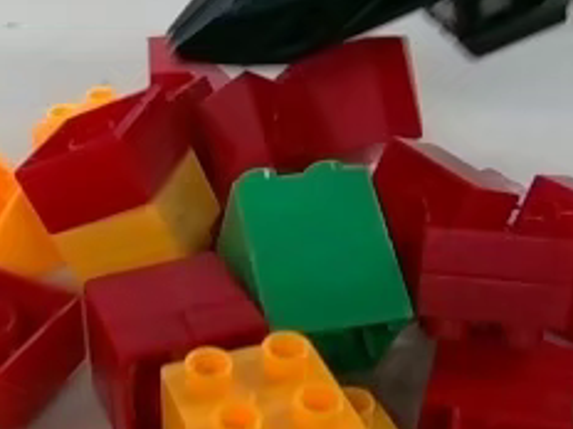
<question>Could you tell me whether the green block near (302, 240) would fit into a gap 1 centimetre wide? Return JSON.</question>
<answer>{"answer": false}</answer>
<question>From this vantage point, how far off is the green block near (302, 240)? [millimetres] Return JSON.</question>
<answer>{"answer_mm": 206}</answer>
